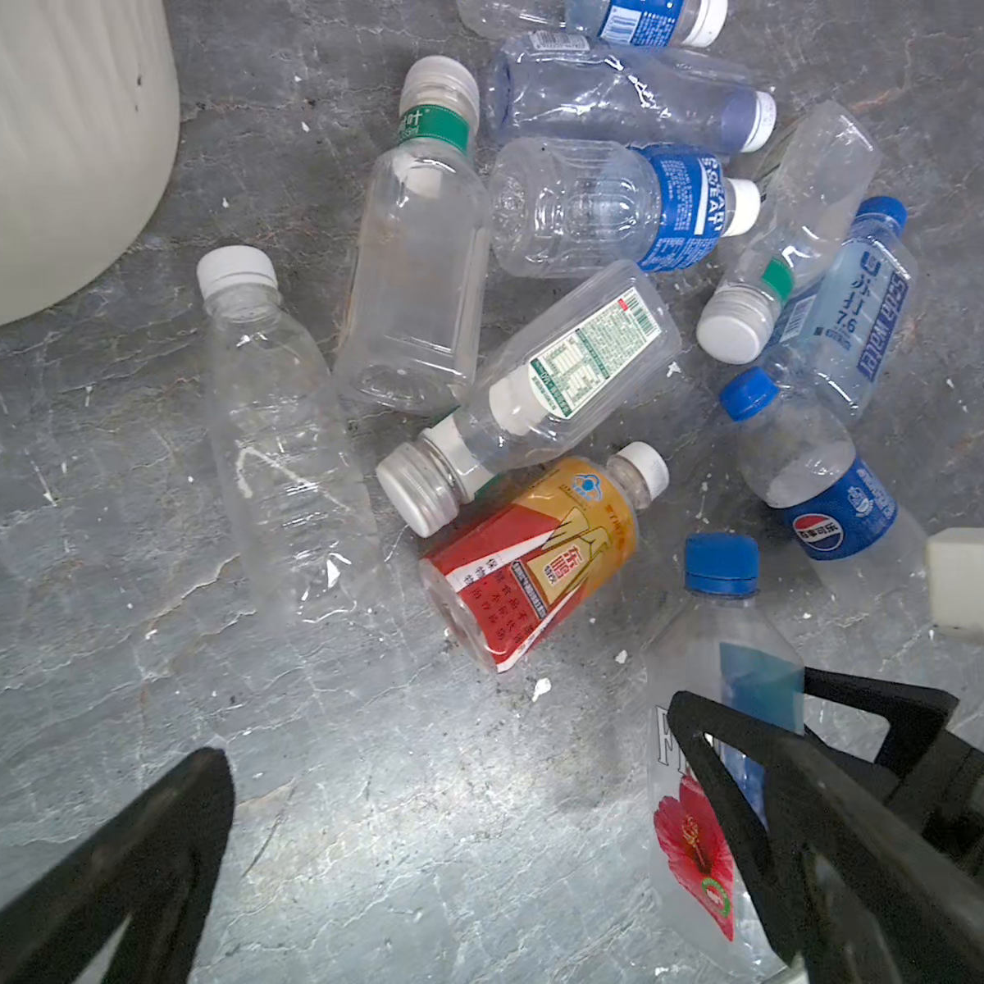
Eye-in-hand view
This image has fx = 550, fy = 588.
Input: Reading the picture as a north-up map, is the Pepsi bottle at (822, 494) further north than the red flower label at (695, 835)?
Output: yes
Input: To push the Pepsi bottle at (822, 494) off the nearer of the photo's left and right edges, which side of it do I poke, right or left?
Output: left
